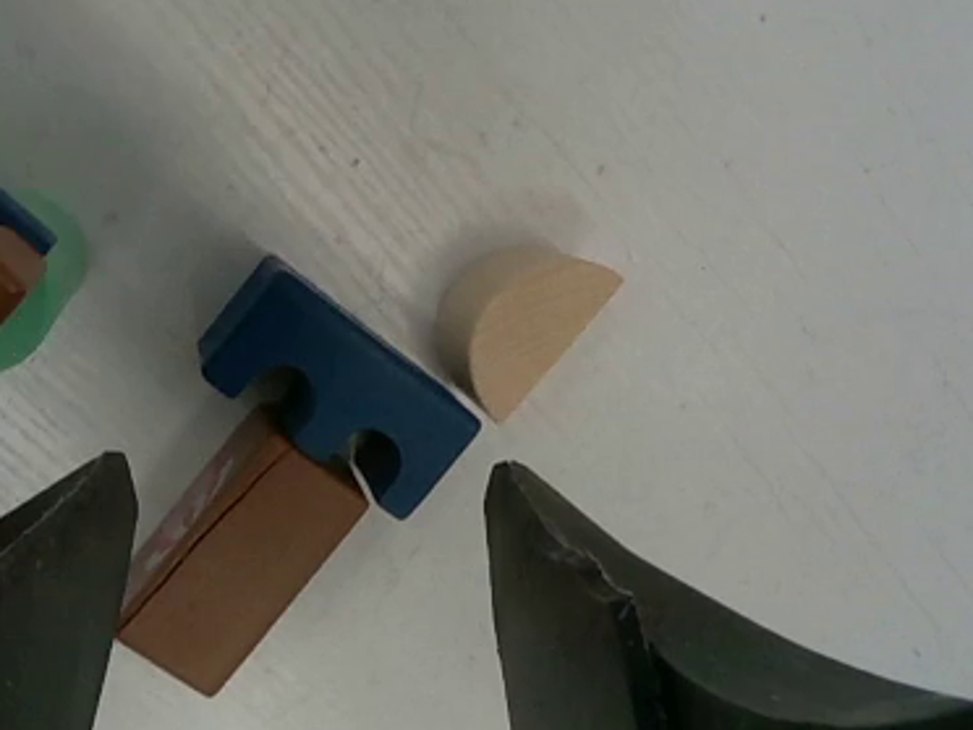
Carrying the brown brick located at (241, 561) to the tan half-round located at (529, 328) means a horizontal move to the right in the frame.
the on-screen vertical direction for getting the tan half-round located at (529, 328) to the brown brick located at (241, 561) is down
